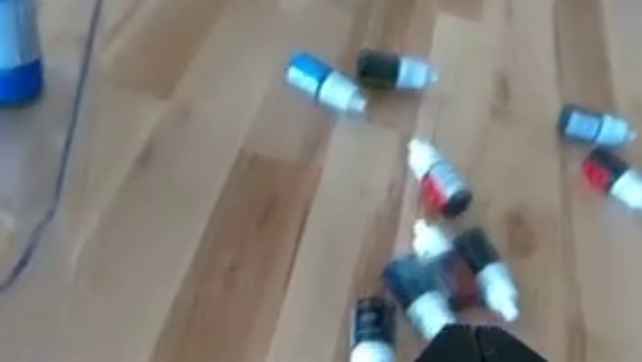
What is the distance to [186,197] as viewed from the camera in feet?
1.185

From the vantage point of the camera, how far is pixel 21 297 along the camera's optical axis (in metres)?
0.308

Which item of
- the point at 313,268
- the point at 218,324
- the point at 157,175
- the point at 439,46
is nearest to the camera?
the point at 218,324

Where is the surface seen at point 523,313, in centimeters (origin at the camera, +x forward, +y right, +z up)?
(34.5, 9.9, -6.4)

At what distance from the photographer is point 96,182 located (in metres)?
0.359

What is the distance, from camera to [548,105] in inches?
18.60

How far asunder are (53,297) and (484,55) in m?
0.320

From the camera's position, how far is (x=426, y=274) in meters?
0.330

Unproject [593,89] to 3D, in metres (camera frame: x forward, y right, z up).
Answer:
(0.497, 0.191, 0.064)

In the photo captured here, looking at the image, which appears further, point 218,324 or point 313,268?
point 313,268

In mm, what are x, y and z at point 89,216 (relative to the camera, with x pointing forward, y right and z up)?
(344, -102, -17)

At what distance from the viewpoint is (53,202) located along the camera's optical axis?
0.346 metres

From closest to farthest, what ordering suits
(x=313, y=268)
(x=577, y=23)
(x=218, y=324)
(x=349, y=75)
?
(x=218, y=324) < (x=313, y=268) < (x=349, y=75) < (x=577, y=23)

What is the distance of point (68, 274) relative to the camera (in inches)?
12.60

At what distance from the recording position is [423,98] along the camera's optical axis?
451mm

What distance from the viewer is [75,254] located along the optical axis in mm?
328

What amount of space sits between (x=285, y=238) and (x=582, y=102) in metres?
0.243

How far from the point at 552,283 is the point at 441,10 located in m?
0.245

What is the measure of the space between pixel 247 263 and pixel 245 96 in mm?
119

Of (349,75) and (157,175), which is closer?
(157,175)

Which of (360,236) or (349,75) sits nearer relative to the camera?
(360,236)

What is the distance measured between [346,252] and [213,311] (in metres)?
0.072
